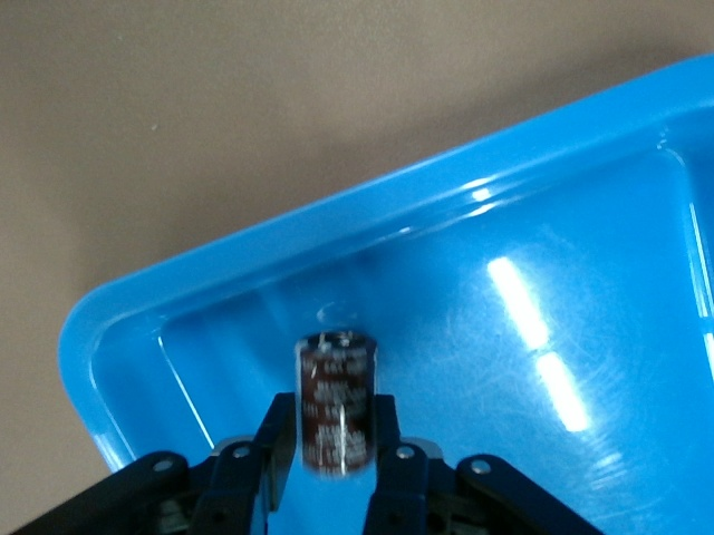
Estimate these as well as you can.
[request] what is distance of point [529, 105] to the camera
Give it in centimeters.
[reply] Its depth is about 14.9 cm.
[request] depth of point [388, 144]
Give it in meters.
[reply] 0.157 m from the camera.
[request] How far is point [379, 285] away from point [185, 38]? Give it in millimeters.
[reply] Best guess: 114 mm.
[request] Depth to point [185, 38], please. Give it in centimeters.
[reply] 15.4 cm or so.
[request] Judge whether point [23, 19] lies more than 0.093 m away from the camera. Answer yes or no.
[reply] yes
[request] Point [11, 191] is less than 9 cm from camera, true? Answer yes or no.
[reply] no
